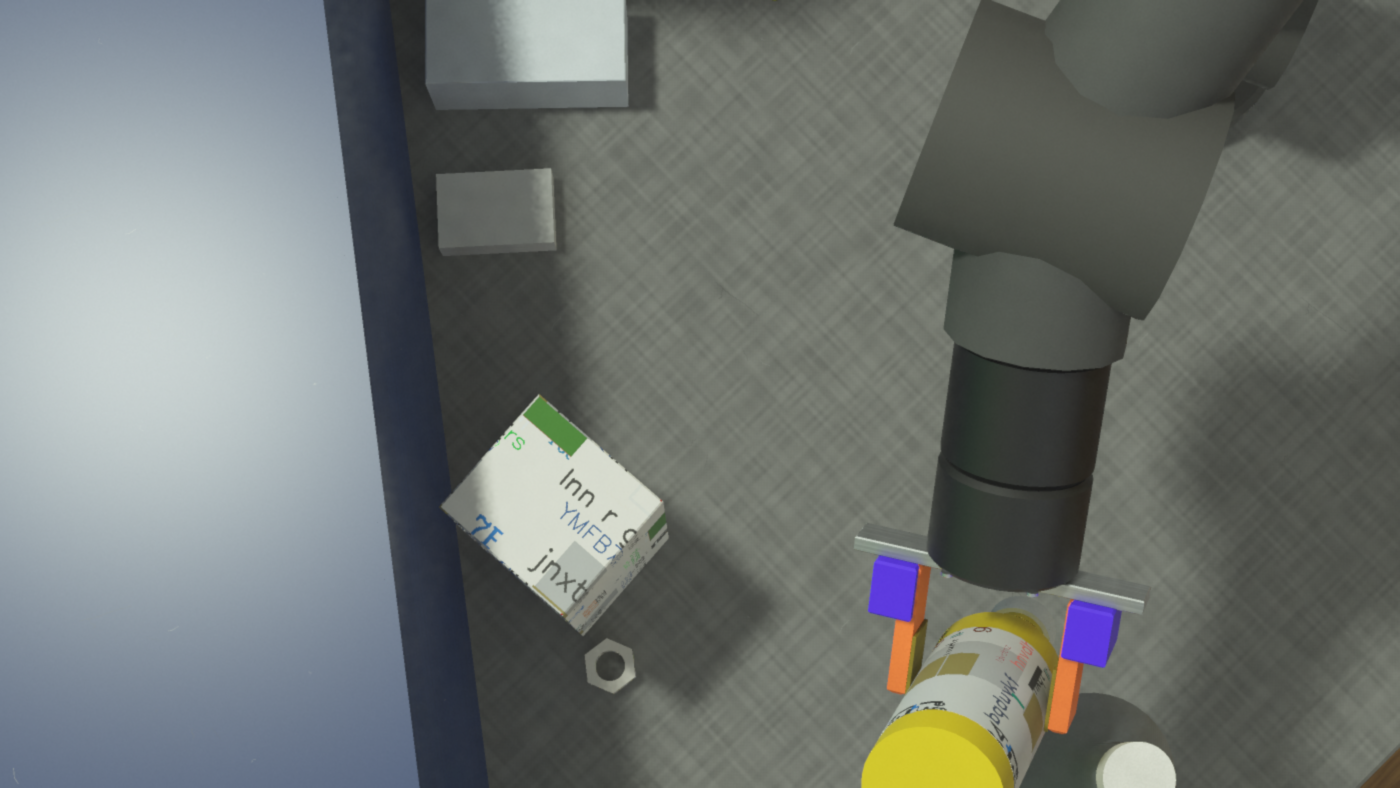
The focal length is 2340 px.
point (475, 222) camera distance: 1.3 metres
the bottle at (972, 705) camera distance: 0.9 metres
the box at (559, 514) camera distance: 1.1 metres
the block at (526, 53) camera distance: 1.3 metres
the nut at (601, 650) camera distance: 1.3 metres
